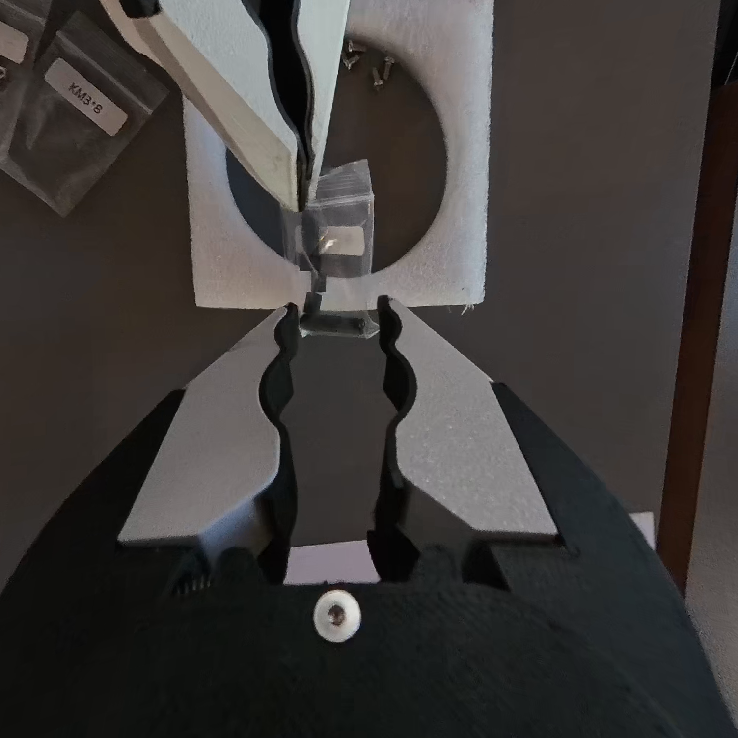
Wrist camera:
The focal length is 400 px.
From the viewpoint of this photo, the point at (627, 660) is 5.5cm away.
In the real scene, the point at (172, 142) and the point at (627, 660) are separated by 18.7cm, point to point.
The camera is separated from the point at (476, 169) by 15.4cm.
